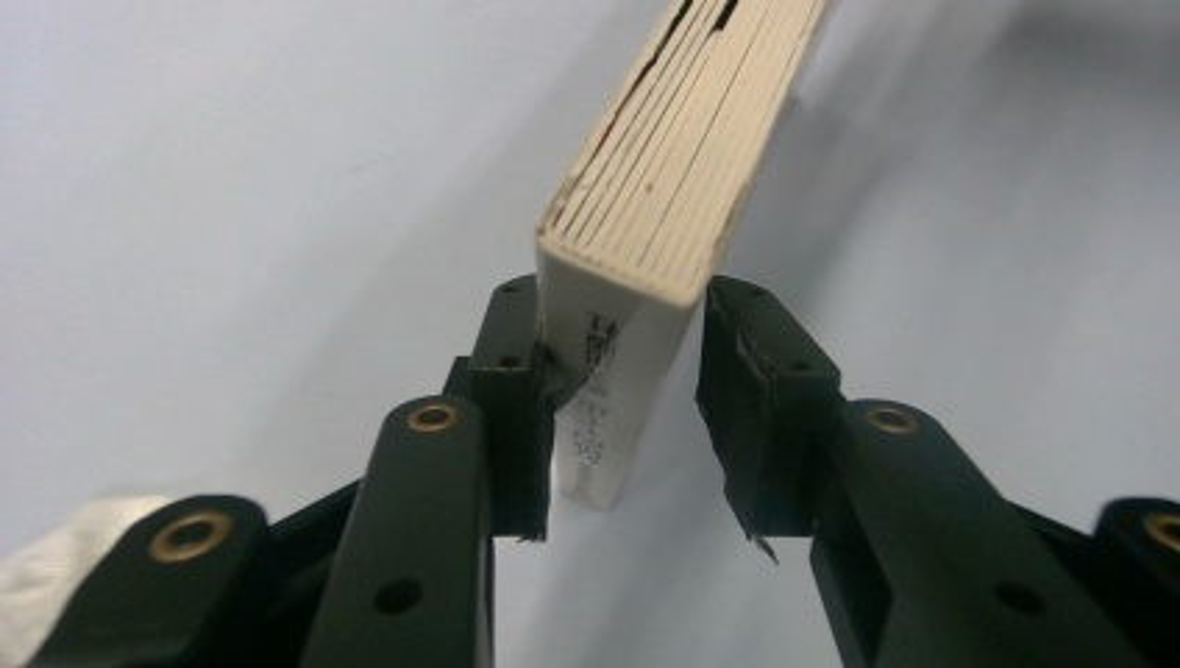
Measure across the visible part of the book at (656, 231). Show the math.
Real size ~ 2.2 cm
Endpoints: (560, 189), (718, 258)
Size in the image = sqrt((718 - 560)**2 + (258 - 189)**2) = 172 px
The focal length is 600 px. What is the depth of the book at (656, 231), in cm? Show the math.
Distance = focal length * real size / size in the image = 600 * 2.2 / 172 = 7.7 cm
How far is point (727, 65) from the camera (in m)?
0.089
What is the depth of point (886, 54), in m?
0.247
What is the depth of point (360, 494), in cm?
6.3
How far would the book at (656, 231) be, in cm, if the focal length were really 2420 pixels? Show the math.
Distance = focal length * real size / size in the image = 2420 * 2.2 / 172 = 31.0 cm
